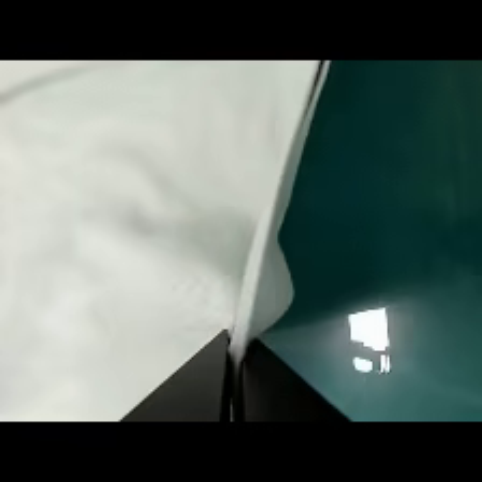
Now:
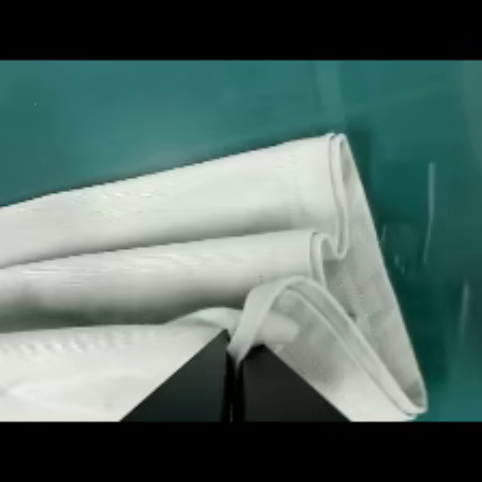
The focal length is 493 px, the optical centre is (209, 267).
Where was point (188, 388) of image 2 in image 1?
on the gripper
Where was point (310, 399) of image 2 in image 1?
on the gripper
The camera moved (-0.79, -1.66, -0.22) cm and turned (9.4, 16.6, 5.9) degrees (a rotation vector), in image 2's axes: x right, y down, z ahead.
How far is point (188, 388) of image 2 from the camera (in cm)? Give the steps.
In image 1: it moves with the camera, so can't triangulate
Estimated depth ≈ 12.1 cm
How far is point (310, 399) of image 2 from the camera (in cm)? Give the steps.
In image 1: it moves with the camera, so can't triangulate
Estimated depth ≈ 11.7 cm
